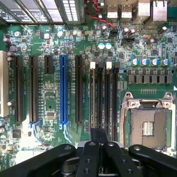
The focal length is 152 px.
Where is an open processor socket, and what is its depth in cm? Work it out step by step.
Location: (149, 127)
Opposite edges: (120, 123), (175, 124)
Size in pixels = sqrt((175 - 120)^2 + (124 - 123)^2) = 55 px
Actual size ≈ 7.7 cm
Depth = focal length * actual size / size in pixels = 152 * 7.7 / 55 = 21.3 cm
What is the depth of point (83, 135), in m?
0.211
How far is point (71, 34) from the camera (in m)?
0.207
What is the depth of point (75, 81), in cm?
20.8
